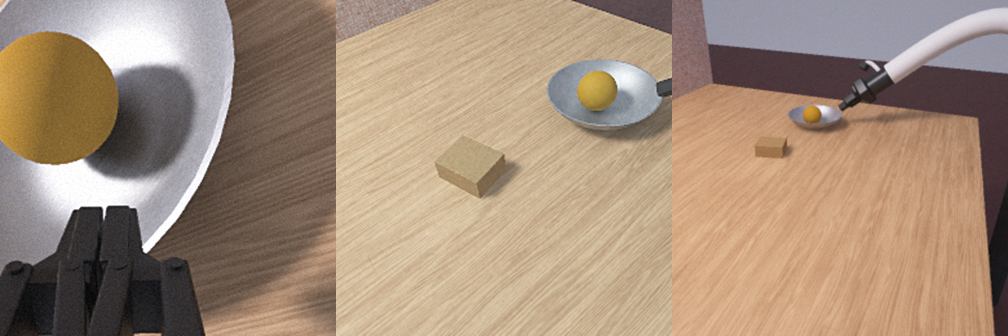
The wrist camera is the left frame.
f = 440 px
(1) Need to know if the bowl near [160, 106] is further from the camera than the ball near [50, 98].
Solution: yes
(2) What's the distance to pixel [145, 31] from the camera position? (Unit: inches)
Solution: Roughly 9.6 in.
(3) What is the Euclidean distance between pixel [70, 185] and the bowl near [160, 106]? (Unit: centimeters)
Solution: The distance is about 6.9 cm.
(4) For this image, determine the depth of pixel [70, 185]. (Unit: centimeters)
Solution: About 24.8 cm from the camera.
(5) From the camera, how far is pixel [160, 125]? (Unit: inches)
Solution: I'd estimate 9.0 in.
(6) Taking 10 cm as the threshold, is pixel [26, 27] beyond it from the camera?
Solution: yes
